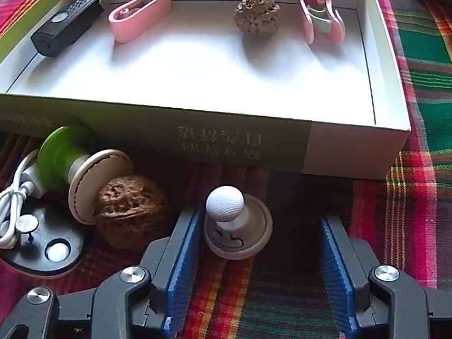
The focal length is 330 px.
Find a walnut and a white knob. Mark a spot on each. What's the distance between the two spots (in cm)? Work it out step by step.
Walnut: at (130, 208), depth ≈ 11.0 cm
White knob: at (224, 204), depth ≈ 10.4 cm
Difference across the image ≈ 3.6 cm
Depth difference = 11.0 - 10.4 = 0.6 cm
Straight-line distance = √(difference across the image² + depth difference²) = √(3.6² + 0.6²) = 3.6 cm
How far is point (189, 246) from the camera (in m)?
0.096
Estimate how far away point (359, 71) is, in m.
0.180
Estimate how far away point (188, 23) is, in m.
0.215
